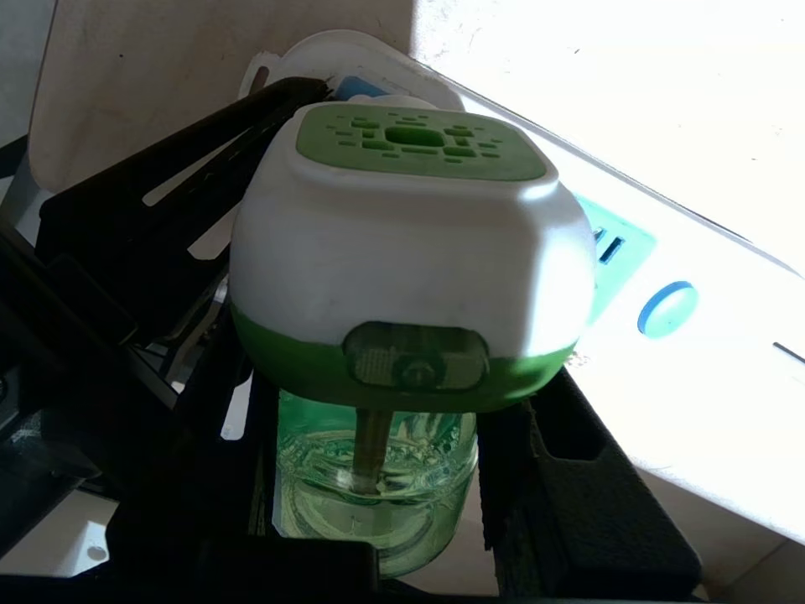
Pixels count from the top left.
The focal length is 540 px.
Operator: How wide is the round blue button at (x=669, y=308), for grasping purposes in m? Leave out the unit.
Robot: 0.021
